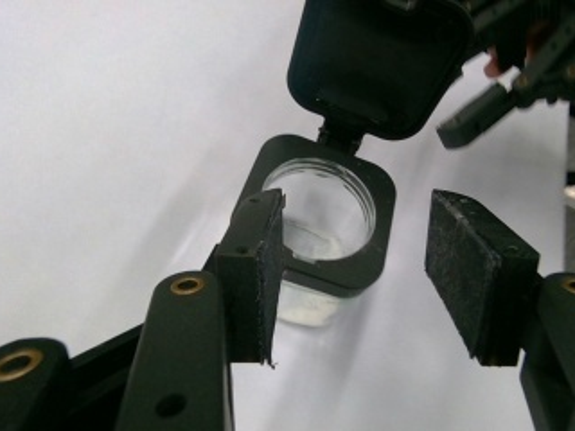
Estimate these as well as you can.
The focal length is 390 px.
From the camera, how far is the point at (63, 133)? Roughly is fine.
Approx. 11 inches
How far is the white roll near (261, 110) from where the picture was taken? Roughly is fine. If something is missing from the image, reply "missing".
missing
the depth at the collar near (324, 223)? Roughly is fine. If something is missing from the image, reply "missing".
Approx. 11 inches
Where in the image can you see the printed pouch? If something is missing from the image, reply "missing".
missing
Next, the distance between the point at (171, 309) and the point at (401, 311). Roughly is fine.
Approx. 9 inches
